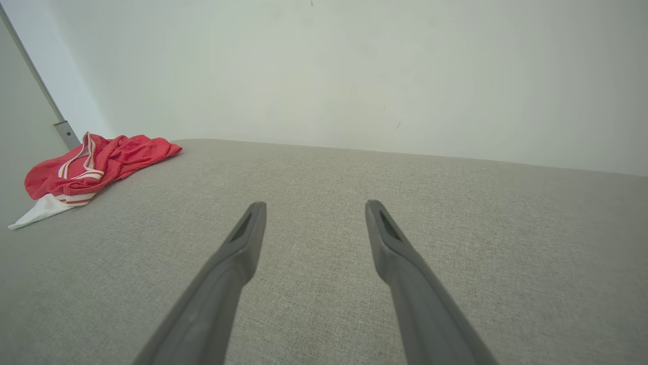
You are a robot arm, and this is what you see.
Give me the depth of the garment at (86, 167). In inches, please. -> 15.9 inches
Given 26 inches, is the spot at pixel (346, 191) nearer the camera than that? -> yes
How much more depth does the spot at pixel (210, 110) have than the spot at pixel (343, 277)? In inches, please. -> 20.7 inches
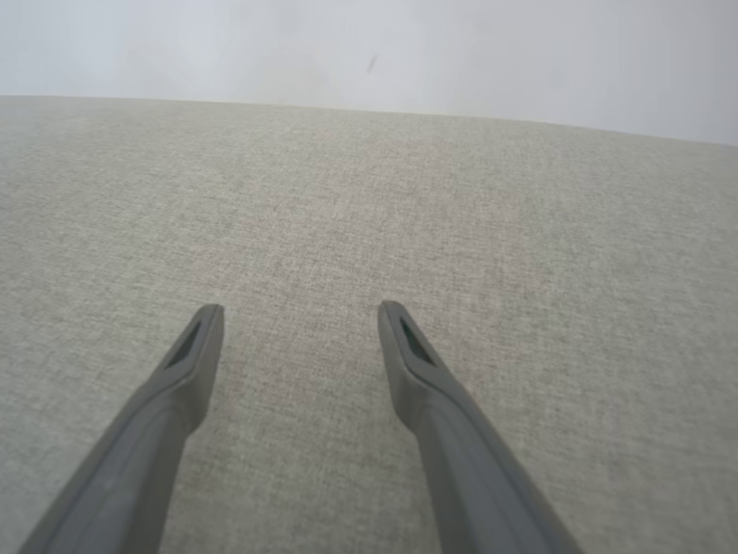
Give me the depth of the spot at pixel (502, 18). In inches, please. -> 15.5 inches
Given 4 inches, is the spot at pixel (355, 130) nearer the camera than that? -> no
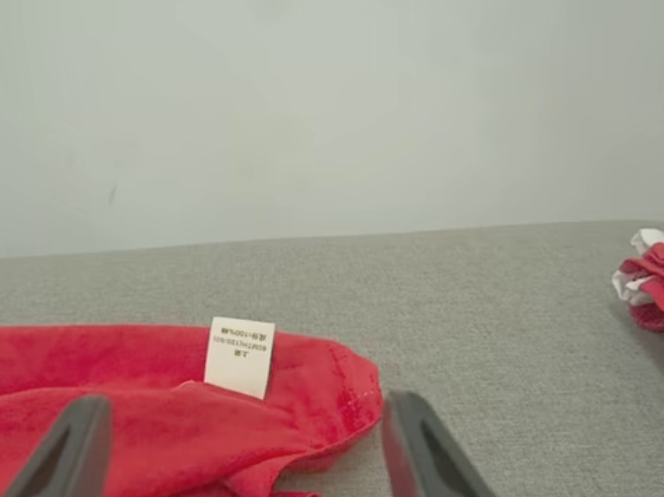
Give me the depth of the spot at pixel (211, 13). In inches, please. -> 24.3 inches
Given 21 inches, is the spot at pixel (585, 176) nearer the camera than that? -> no
